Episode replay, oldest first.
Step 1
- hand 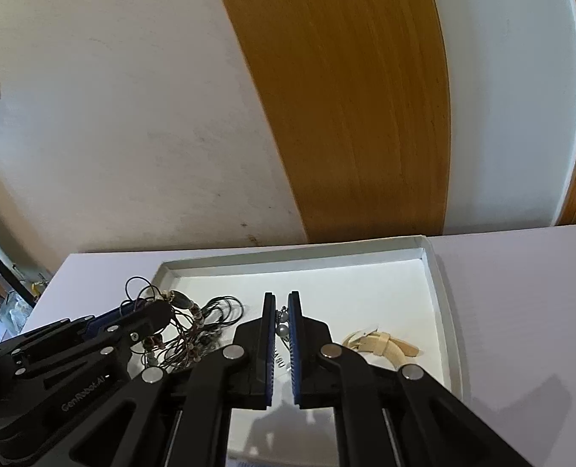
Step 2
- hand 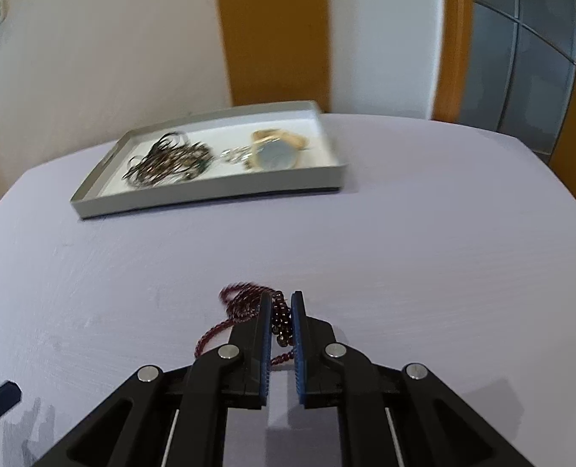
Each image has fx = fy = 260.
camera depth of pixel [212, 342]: 14.6 cm.
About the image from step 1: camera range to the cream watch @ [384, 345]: 16.9 cm.
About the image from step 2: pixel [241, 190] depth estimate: 23.3 cm.
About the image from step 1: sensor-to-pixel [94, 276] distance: 38.2 cm.
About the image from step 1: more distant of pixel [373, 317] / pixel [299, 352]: Pixel [373, 317].
